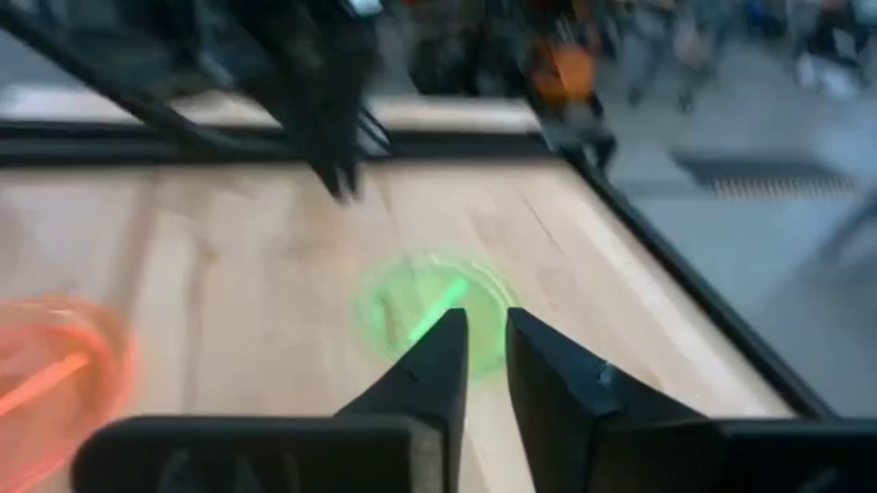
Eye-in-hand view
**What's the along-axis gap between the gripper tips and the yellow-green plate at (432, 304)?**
Roughly 27.1 cm.

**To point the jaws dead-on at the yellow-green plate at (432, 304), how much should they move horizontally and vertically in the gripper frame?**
Go 1.9 cm to the left and 13.8 cm down.

